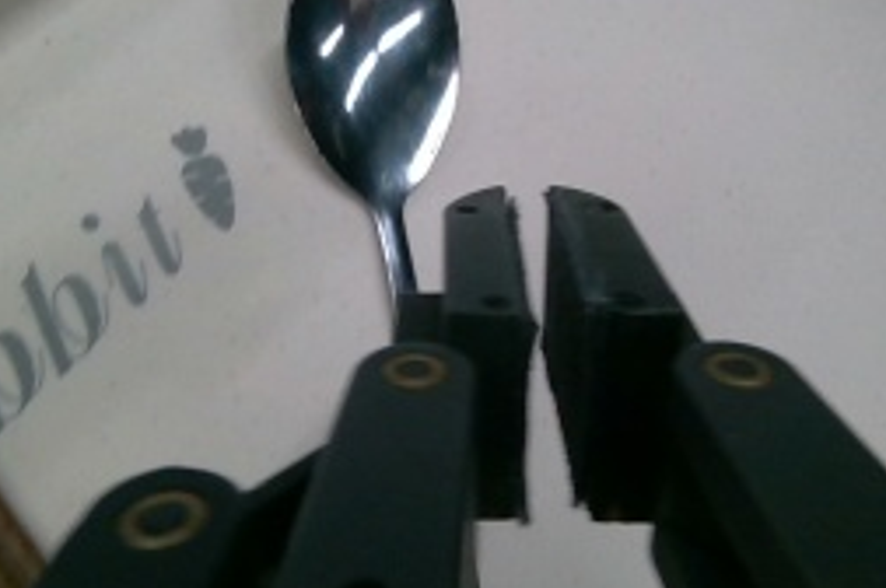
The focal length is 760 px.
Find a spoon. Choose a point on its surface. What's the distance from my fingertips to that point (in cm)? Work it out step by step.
Where the fingertips would meet: at (519, 255), depth ≈ 11.2 cm
Spoon: at (372, 15), depth ≈ 15.2 cm
Ahead = object depth − fingertip depth = 15.2 − 11.2 = 4.0 cm
Right of the fingertips ≈ -2.6 cm
Down from the fingertips ≈ -4.7 cm
Total distance = √(ahead² + right² + down²) = √(4.0² + (-2.6)² + (-4.7)²) = 6.7 cm
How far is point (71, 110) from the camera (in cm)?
13.5
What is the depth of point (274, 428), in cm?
13.6
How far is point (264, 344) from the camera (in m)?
0.138
